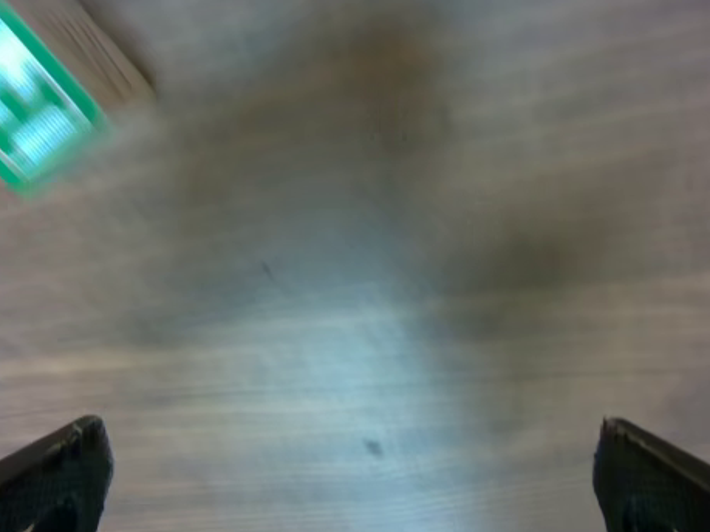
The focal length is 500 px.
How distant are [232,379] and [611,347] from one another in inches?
5.08

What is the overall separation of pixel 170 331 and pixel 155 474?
0.07 metres

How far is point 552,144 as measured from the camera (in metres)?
0.14

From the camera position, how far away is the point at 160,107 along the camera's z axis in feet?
0.43

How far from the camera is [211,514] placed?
0.21 metres

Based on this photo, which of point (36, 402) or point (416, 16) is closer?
point (416, 16)

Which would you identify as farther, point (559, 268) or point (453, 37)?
point (559, 268)

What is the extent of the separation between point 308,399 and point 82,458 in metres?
0.10

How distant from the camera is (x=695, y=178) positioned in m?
0.14

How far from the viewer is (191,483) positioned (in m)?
0.20

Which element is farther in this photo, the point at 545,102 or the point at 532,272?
the point at 532,272

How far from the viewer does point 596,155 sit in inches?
5.43

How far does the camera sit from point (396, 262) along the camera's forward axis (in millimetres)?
153

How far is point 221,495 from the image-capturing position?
0.20 metres

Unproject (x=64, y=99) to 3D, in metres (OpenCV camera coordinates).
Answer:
(-0.060, -0.034, 0.102)

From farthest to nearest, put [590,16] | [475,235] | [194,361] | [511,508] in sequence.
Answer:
[511,508]
[194,361]
[475,235]
[590,16]

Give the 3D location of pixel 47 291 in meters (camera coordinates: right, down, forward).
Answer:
(-0.098, 0.008, 0.158)

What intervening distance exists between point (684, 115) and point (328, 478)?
17.0 cm

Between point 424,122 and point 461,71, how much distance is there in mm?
16

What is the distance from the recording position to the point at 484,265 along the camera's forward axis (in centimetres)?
15.4

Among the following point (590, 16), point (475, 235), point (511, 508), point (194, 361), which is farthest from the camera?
point (511, 508)

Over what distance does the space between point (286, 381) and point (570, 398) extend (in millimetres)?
100

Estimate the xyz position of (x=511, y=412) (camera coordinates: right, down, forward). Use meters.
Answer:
(0.056, 0.052, 0.181)
